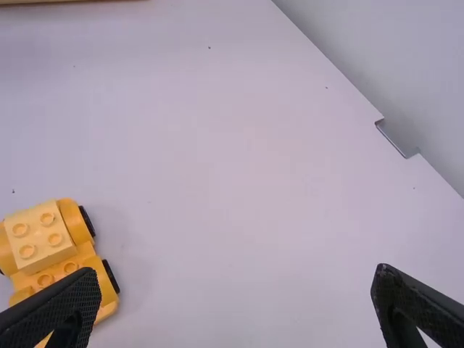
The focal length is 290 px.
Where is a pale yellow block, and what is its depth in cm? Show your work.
Location: (39, 238)
Endpoints: (26, 209), (50, 265)
Span in the image = √((50 - 26)² + (265 - 209)²) = 61 px
Real span ≈ 4.1 cm
Distance = focal length · real span / span in the image = 290 · 4.1 / 61 = 19.5 cm
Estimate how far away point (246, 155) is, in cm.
30.6
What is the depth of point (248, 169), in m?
0.30
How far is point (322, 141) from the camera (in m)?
0.35
